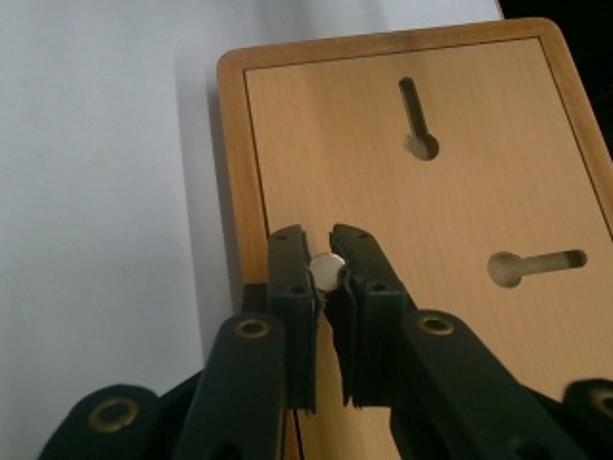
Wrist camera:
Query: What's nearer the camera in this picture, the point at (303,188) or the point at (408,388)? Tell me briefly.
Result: Closer: the point at (408,388)
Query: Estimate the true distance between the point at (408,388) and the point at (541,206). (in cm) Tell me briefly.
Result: Roughly 7.2 cm.
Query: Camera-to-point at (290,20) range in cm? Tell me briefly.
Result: 19.9 cm or so.
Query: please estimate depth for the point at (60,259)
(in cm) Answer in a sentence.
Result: The point at (60,259) sits about 10.3 cm away.
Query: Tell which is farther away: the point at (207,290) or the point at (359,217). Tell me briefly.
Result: The point at (207,290).
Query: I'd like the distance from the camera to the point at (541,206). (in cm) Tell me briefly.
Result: Looks like 11.3 cm.
